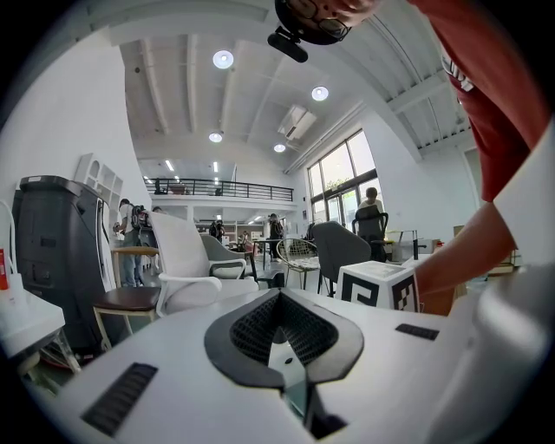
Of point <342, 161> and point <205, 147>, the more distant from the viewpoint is point <205, 147>.
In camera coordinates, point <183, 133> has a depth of 4.28 metres.
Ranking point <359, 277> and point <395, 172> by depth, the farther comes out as point <395, 172>.
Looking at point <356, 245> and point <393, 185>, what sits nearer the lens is point <356, 245>.
